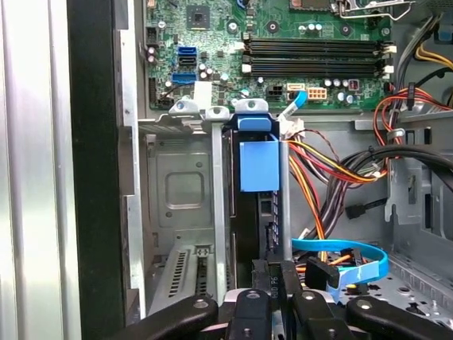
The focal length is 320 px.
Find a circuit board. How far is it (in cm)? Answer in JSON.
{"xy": [202, 13], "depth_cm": 30.0}
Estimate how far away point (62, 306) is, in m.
0.304
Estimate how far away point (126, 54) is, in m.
0.147
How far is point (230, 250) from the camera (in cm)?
17.0
